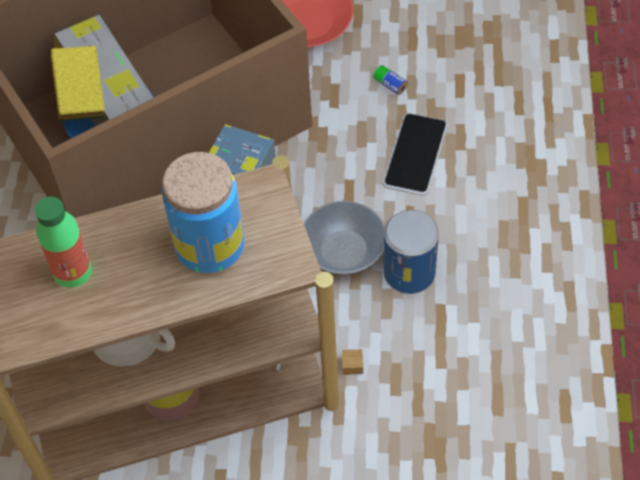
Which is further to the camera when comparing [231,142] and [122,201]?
[122,201]

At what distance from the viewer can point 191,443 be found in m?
1.670

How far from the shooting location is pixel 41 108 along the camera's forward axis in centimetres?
199.2

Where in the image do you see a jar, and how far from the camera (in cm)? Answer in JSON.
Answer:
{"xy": [203, 212], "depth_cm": 133.8}

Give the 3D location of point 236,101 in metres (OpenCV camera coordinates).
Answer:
(-0.118, -0.196, 1.803)

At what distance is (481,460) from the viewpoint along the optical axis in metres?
1.653

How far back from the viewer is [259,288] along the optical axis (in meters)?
1.427

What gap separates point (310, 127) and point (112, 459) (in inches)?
23.74

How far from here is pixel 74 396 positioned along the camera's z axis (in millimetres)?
1537

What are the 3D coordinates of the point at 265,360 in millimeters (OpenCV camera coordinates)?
(-67, 147, 1555)

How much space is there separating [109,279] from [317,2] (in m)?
0.818

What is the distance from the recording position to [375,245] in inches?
71.62

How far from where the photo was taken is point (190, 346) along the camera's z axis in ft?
5.147

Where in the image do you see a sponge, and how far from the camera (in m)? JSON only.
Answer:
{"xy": [77, 83], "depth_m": 1.809}

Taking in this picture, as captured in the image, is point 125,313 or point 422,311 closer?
point 125,313

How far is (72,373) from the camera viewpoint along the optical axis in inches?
61.18

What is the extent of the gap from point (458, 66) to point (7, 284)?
0.872 m

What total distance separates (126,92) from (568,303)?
27.57 inches
